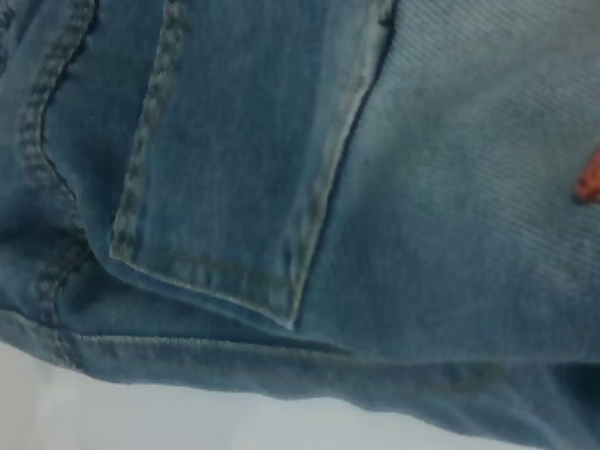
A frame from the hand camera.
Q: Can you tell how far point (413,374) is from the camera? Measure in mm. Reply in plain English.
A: From the lens, point (413,374) is about 209 mm away.
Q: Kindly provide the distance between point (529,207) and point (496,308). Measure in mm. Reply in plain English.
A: distance from point (529,207) to point (496,308) is roughly 17 mm
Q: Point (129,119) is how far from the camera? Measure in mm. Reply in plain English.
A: From the lens, point (129,119) is about 298 mm away.
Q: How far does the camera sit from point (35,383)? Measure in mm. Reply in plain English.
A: The camera sees point (35,383) at a depth of 455 mm.
